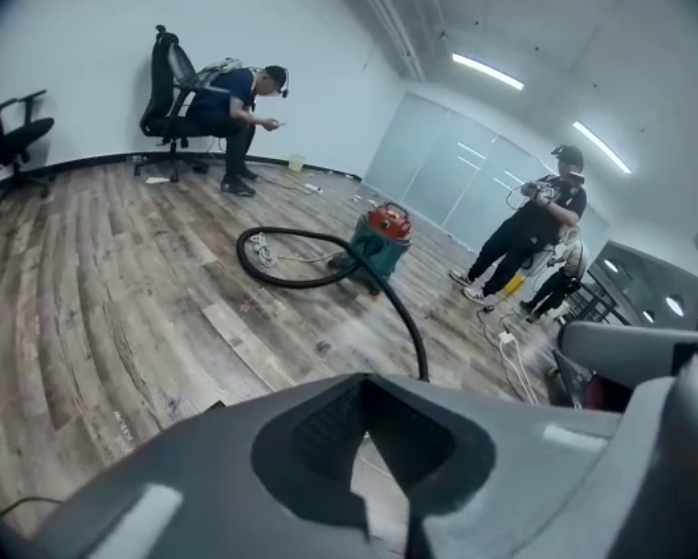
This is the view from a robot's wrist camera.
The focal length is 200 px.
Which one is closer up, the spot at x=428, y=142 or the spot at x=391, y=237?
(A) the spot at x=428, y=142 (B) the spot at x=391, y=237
(B)
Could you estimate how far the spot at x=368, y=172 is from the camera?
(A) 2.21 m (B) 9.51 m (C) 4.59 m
(C)
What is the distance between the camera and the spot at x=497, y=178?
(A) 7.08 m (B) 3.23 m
(B)
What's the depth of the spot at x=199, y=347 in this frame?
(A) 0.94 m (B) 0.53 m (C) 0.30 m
(B)
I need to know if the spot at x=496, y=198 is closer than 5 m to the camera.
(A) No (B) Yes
(B)
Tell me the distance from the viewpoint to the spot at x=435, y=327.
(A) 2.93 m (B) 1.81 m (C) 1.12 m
(C)
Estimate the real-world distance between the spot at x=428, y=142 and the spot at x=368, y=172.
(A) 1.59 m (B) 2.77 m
(A)
